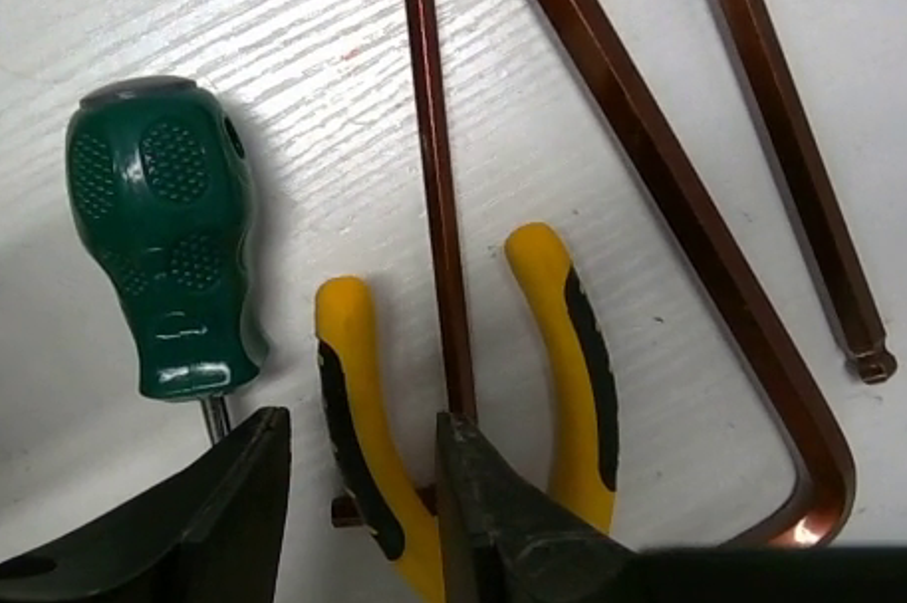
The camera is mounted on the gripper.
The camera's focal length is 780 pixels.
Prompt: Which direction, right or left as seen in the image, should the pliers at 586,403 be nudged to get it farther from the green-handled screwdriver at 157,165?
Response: Right

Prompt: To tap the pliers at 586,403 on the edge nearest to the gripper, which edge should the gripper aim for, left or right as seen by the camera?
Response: Left

